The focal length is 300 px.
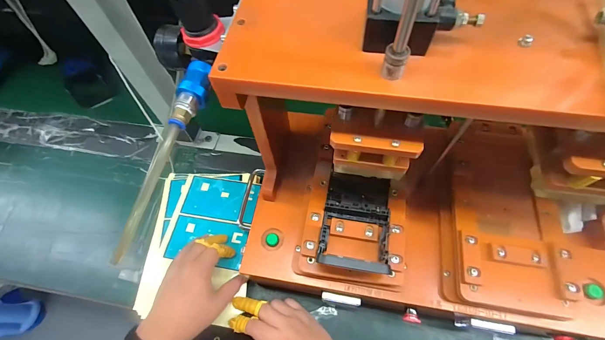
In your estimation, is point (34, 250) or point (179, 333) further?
point (34, 250)

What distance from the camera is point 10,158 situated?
2.036 feet

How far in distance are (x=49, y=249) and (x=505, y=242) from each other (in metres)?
0.698

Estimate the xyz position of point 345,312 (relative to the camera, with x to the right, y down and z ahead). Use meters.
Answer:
(0.067, 0.222, 0.460)

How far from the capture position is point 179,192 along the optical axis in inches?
20.26

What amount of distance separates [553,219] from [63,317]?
5.769 feet

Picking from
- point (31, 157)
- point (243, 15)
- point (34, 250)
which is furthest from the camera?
point (31, 157)

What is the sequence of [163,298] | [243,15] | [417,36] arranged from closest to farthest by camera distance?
[417,36], [243,15], [163,298]

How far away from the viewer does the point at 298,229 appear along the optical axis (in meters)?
0.391

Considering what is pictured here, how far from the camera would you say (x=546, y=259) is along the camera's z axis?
319 mm

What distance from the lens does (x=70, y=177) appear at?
1.883 feet

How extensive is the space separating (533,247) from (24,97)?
3.718ft

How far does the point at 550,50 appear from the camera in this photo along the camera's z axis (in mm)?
203

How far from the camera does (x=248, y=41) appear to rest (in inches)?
8.86

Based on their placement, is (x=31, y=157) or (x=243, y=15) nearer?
(x=243, y=15)

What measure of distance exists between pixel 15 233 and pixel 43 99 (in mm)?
478

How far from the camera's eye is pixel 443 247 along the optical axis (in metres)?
0.364

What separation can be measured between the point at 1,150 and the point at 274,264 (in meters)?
0.670

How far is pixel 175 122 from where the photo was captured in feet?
0.794

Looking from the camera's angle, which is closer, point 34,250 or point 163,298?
point 163,298

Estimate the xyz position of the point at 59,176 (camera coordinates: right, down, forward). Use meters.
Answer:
(-0.476, 0.013, 0.579)

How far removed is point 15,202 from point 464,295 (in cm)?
77.0

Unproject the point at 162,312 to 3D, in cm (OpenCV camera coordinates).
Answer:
(-17.0, 17.3, 35.9)
